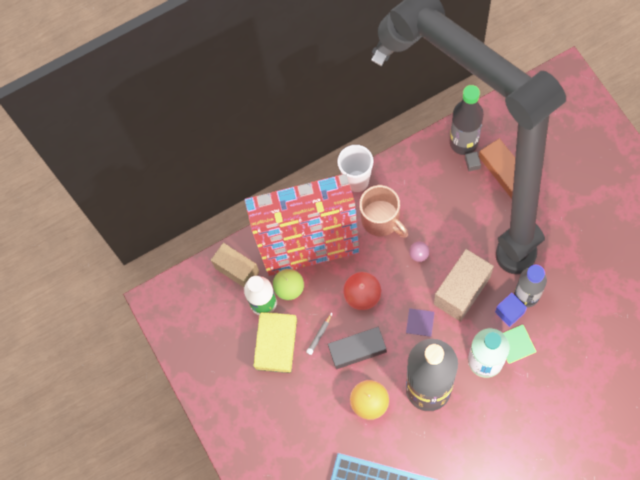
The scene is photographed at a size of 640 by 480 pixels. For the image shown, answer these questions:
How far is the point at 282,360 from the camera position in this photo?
2.16 meters

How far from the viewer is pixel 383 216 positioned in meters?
2.27

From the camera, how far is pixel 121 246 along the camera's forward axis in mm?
2834

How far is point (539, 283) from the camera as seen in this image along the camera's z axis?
2.08 meters

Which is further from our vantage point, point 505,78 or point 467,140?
point 467,140

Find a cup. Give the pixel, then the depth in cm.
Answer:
(356, 166), 228.6 cm

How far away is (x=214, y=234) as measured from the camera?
296.2cm

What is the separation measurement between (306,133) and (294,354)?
2.631 feet

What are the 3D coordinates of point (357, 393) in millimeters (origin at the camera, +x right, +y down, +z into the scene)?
(71, 289, 2099)

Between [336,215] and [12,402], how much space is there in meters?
1.25

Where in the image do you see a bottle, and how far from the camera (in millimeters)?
(260, 295), 2122 millimeters

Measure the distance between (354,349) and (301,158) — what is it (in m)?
0.91

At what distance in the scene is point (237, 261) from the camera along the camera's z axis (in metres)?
2.20

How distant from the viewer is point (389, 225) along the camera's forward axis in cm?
221.1

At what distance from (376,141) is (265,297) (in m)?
1.00

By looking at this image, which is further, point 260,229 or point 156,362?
point 156,362

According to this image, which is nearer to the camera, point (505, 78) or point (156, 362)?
point (505, 78)

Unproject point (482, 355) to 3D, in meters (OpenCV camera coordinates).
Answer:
(0.297, 0.211, 2.040)

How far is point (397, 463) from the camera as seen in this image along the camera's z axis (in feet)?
6.94
